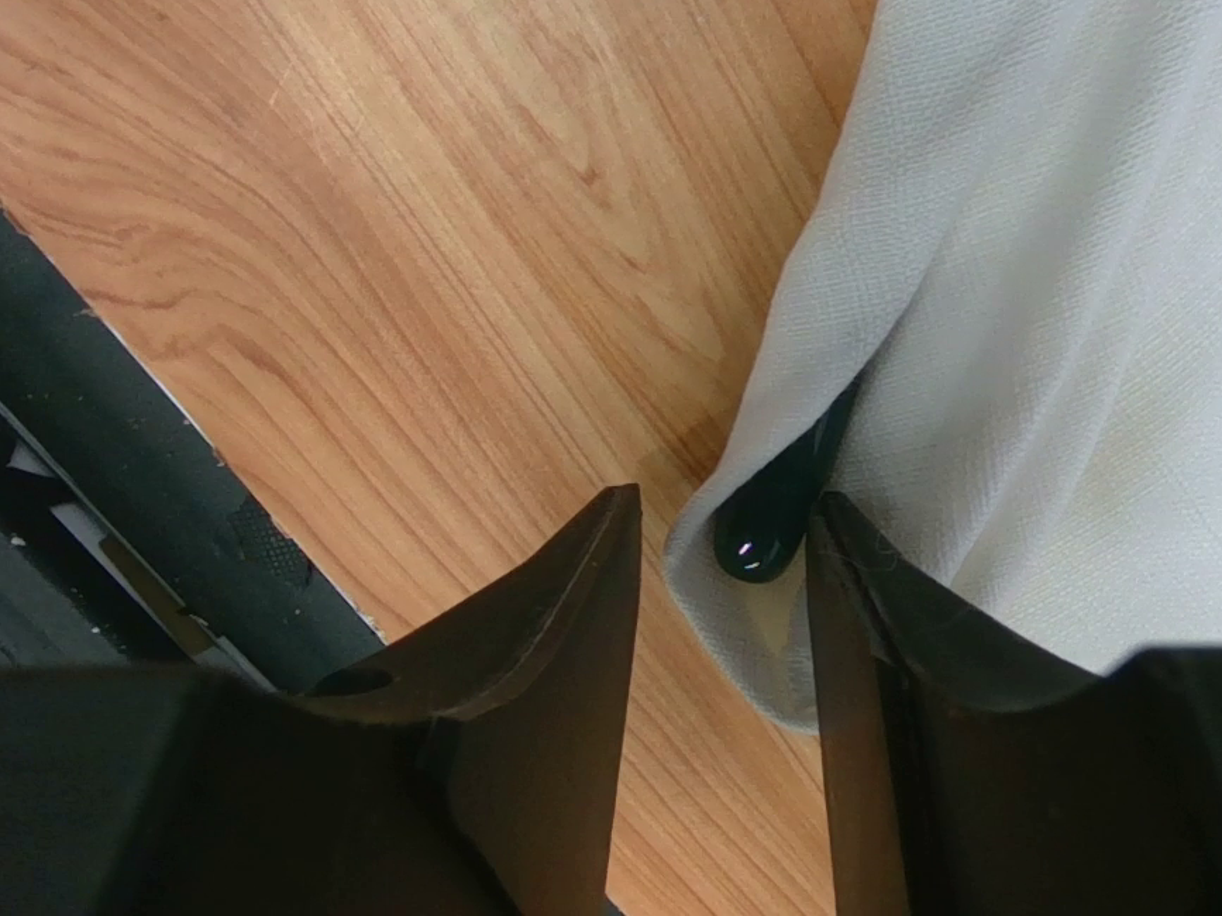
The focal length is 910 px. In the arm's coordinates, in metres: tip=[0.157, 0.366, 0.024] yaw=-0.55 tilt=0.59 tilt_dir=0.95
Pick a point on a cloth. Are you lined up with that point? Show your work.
Cloth: at (1212, 258)
Spot straight below the gripper: (717, 507)
Offset right in the picture ~ 0.081 m
Offset up in the picture ~ 0.039 m
Picture right, in the arm's axes = (cos(yaw), sin(yaw)) = (cos(-0.55), sin(-0.55)) = (0.853, -0.523)
Picture up, in the arm's axes = (-sin(yaw), cos(yaw)) = (0.523, 0.853)
Move = offset right * picture right + offset up * picture up = 0.081 * (0.853, -0.523) + 0.039 * (0.523, 0.853) = (0.089, -0.009) m
Target = tip + move = (0.157, 0.366) + (0.089, -0.009) = (0.246, 0.357) m
Length of the move = sqrt(0.089**2 + (-0.009)**2) = 0.089 m
Lined up (within 0.02 m)? 0.089 >= 0.02, so no
